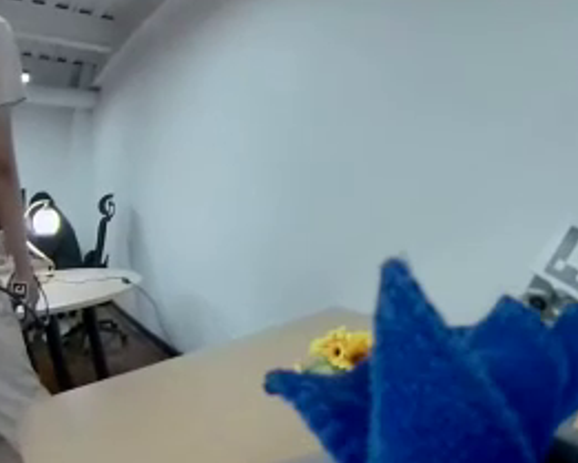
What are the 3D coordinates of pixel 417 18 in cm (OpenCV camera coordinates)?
(31.8, -64.7, 88.0)

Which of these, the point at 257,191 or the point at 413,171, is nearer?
the point at 413,171

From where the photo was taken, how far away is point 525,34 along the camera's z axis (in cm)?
64.8

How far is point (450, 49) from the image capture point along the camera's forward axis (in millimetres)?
808

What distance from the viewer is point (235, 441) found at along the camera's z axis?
57.3 centimetres

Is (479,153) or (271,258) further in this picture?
(271,258)

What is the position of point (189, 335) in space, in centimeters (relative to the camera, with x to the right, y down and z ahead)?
(-64.6, 62.5, 221.3)

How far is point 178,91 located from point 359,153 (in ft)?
4.761

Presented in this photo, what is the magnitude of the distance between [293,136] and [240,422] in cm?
97.0

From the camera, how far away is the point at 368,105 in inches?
40.33

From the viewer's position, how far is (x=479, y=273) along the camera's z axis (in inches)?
30.74

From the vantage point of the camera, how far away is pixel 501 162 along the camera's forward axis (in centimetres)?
71.9

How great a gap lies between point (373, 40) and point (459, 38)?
296mm

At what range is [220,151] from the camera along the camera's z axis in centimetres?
169.0

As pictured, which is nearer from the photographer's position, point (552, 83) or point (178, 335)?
point (552, 83)

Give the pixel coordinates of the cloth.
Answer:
(461, 453)

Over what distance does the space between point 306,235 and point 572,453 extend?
48.06 inches

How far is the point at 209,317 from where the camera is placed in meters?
1.953
